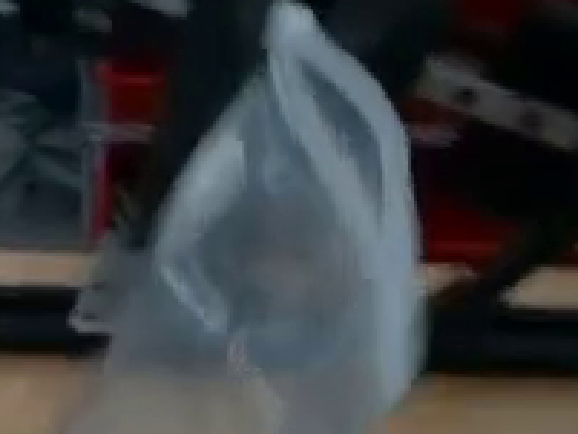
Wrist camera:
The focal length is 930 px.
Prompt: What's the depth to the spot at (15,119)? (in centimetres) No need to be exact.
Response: 306 cm

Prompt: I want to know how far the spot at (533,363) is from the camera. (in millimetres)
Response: 623 mm

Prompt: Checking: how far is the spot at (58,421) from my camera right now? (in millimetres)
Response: 527 mm

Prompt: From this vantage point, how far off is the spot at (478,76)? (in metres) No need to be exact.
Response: 0.30 m

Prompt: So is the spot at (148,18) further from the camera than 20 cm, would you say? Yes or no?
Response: Yes

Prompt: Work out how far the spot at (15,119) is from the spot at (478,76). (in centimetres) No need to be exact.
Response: 294 cm

